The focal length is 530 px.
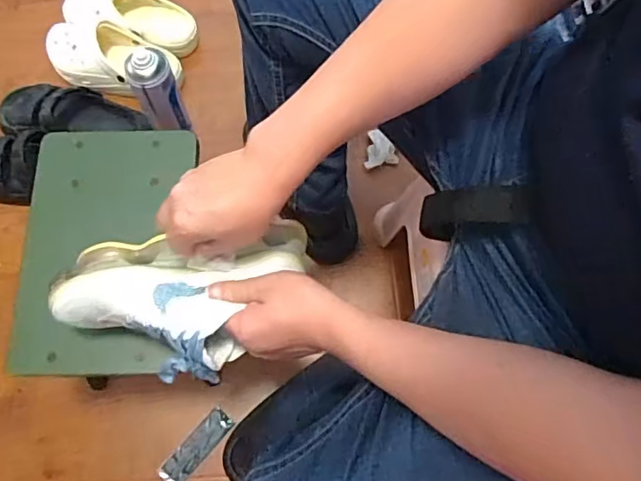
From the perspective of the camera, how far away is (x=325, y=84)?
398mm

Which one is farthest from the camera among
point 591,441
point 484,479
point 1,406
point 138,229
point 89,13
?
point 89,13

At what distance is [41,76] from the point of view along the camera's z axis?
38.97 inches

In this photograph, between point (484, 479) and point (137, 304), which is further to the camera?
point (137, 304)

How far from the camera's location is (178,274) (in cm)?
51.7

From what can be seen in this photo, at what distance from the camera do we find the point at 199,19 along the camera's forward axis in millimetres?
1004

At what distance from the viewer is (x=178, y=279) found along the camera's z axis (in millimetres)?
514

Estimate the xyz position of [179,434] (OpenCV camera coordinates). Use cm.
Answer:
(-21.6, 29.4, 80.6)

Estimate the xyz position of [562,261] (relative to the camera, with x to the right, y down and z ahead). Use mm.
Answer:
(179, 15, 408)

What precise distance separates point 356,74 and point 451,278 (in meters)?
0.215

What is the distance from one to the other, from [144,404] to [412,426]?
54.1cm

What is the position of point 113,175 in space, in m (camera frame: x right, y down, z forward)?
(-0.261, -0.082, 0.642)

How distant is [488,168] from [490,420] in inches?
8.75

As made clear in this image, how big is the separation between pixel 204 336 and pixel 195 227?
0.103 metres

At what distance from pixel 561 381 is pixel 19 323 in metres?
0.547

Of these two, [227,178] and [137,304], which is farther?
[137,304]

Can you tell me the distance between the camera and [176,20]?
0.975m

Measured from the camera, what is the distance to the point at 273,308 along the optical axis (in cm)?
46.2

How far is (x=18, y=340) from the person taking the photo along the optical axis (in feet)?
1.884

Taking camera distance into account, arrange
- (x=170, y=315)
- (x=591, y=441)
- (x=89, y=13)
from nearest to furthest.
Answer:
(x=591, y=441) < (x=170, y=315) < (x=89, y=13)

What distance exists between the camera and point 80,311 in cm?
50.8

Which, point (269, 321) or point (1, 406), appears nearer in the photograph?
point (269, 321)

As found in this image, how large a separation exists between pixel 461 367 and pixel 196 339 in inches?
9.03
